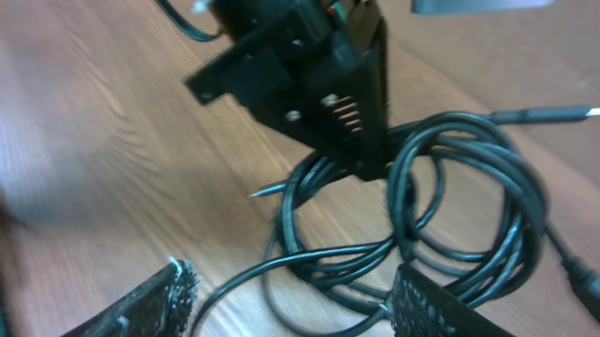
Question: So how far away from us is pixel x=299, y=20 in this picture? (in metres) Round it.
Answer: 0.09

Question: Is pixel x=466, y=120 more remote from the camera than pixel x=584, y=177? Reply YES or NO.
Answer: NO

Question: For this image, determine the depth of pixel x=371, y=260. (in metres) Round it.
Answer: 0.14

Question: depth from camera for pixel x=58, y=207
(in metres) Round it.
Answer: 0.40

Question: Estimate the real-world distance between pixel x=371, y=260 and pixel x=584, y=177. (in metres) Round it.
Answer: 0.54

Question: From where this photo was taken, how far away is pixel x=536, y=16? (in metres) Round it.
Answer: 0.44

Question: In this picture, how far from the camera is pixel x=93, y=217? (in metres) Round it.
Answer: 0.40

